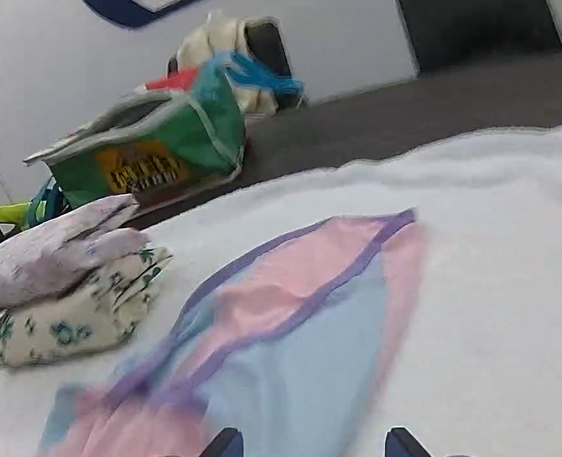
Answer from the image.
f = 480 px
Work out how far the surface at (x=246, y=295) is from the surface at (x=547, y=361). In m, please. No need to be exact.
approximately 0.2 m
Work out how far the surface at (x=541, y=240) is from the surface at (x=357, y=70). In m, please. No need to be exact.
approximately 2.3 m
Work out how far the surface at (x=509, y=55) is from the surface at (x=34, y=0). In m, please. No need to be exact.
approximately 2.6 m
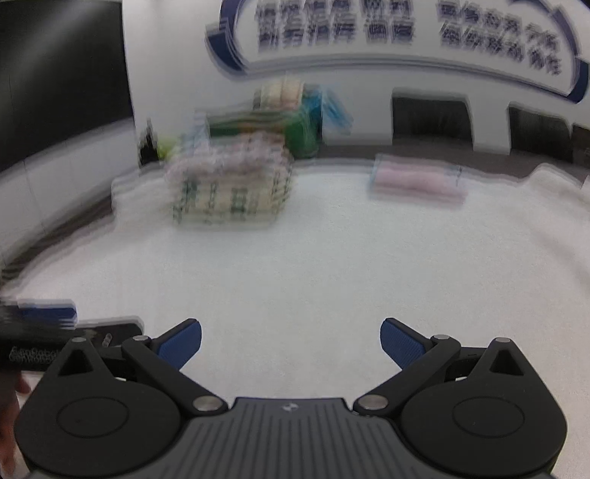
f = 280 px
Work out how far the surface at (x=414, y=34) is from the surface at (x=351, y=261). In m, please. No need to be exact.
approximately 2.4 m
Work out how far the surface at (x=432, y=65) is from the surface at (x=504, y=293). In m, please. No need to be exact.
approximately 2.4 m
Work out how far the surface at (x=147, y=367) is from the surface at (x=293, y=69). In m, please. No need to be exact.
approximately 2.5 m
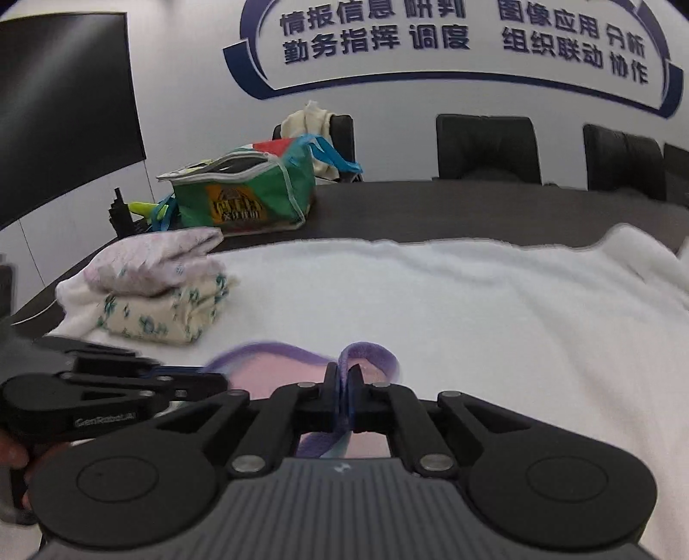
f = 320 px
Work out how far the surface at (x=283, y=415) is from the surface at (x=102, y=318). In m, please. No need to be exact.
approximately 0.4 m
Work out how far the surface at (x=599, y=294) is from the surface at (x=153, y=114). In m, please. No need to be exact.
approximately 3.0 m
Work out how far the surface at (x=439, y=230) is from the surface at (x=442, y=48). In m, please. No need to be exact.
approximately 2.1 m
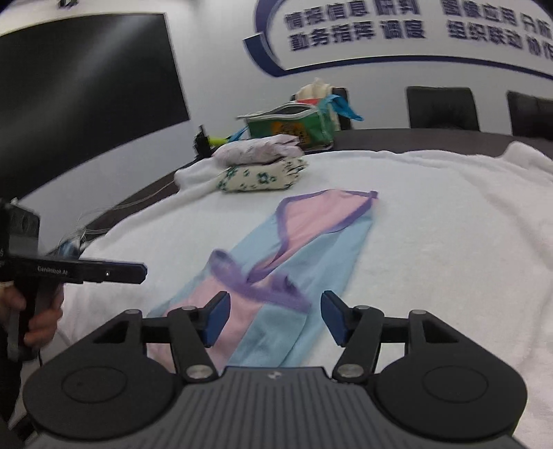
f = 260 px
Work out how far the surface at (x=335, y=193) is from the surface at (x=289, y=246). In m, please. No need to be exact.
approximately 0.2 m
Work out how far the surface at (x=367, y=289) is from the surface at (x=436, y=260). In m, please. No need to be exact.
approximately 0.1 m
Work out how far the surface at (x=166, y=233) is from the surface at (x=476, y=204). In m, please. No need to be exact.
approximately 0.6 m
